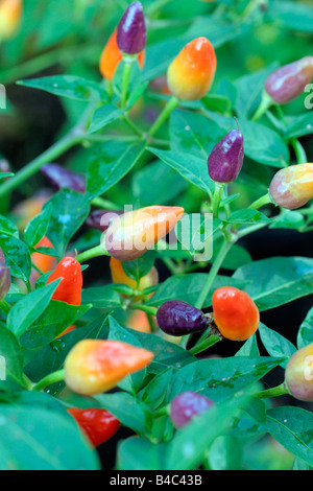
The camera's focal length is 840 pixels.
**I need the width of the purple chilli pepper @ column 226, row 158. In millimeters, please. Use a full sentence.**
The purple chilli pepper @ column 226, row 158 measures 11 mm across.

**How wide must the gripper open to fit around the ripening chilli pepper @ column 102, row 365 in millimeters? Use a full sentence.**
A gripper closing on the ripening chilli pepper @ column 102, row 365 needs an opening of about 15 mm.

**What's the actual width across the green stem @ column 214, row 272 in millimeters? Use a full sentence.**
A grasp on the green stem @ column 214, row 272 requires a jaw opening of about 3 mm.

